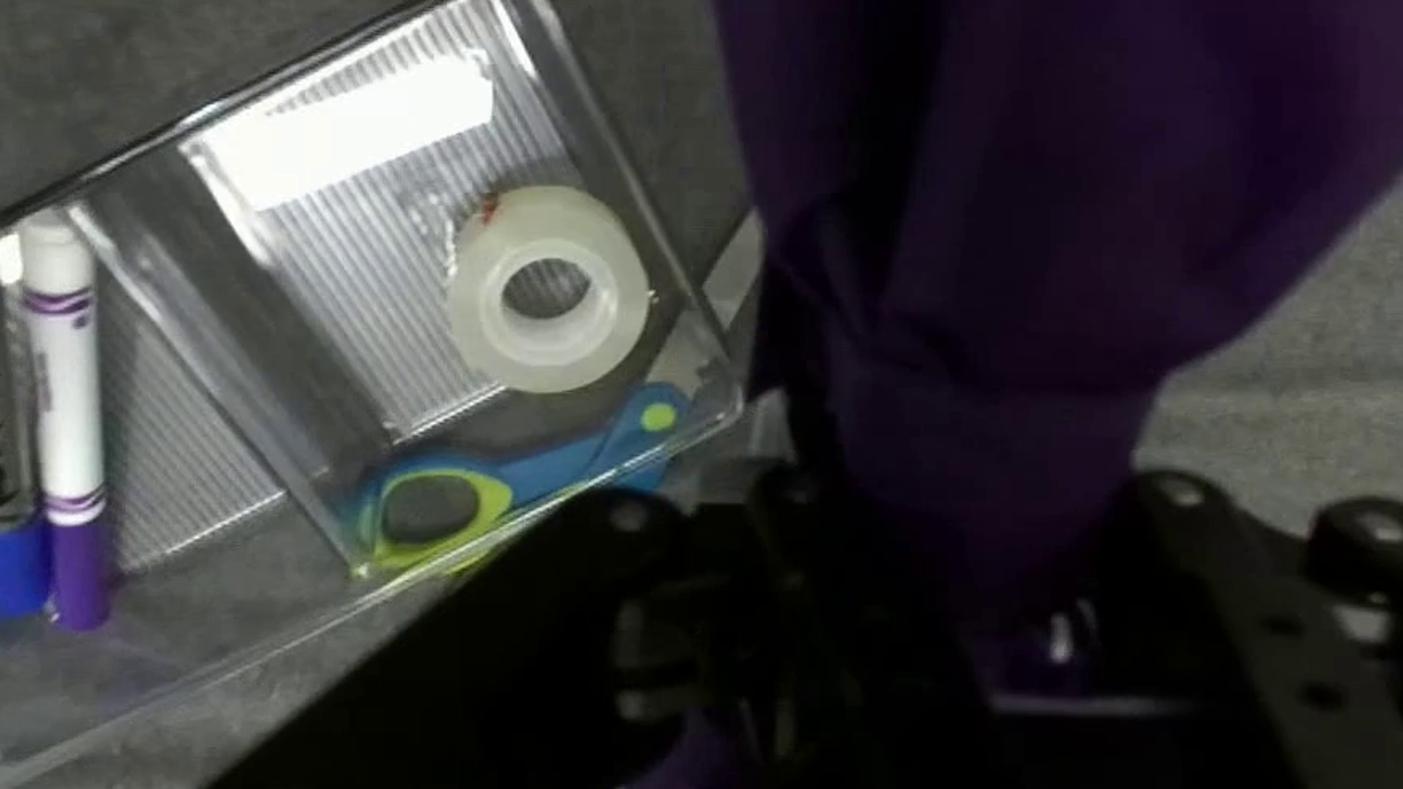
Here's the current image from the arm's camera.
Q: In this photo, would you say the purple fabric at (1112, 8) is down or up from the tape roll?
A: Up
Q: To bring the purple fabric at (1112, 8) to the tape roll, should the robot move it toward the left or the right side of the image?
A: Left
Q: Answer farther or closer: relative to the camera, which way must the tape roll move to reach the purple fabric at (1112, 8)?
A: Closer
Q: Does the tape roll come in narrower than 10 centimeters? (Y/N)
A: Y
